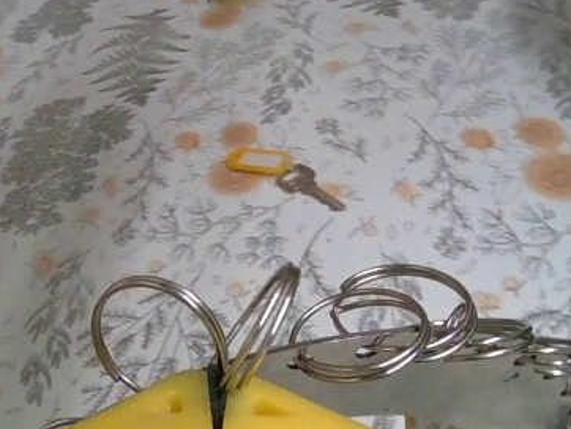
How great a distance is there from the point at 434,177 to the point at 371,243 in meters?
0.067

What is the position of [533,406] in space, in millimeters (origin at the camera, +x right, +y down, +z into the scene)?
(55, 43, 149)

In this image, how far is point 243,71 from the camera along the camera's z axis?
1.669 ft

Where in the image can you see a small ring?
(261, 325)

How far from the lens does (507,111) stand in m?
0.441

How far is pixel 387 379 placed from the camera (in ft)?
0.432

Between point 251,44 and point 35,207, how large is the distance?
0.235 meters

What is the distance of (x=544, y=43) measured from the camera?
19.20 inches

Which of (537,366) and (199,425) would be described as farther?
(537,366)

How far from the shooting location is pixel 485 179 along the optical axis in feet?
1.313

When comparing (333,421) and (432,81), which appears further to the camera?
(432,81)

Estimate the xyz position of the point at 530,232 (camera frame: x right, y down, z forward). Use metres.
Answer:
(0.138, 0.010, 0.370)

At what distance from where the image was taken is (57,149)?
46.8cm

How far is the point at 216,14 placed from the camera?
57.7cm

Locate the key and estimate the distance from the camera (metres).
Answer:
[272, 167], 0.420 metres

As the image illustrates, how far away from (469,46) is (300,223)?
21.9cm

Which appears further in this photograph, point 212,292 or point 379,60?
point 379,60

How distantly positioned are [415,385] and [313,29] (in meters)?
0.452

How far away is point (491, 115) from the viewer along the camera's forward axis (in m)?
0.439
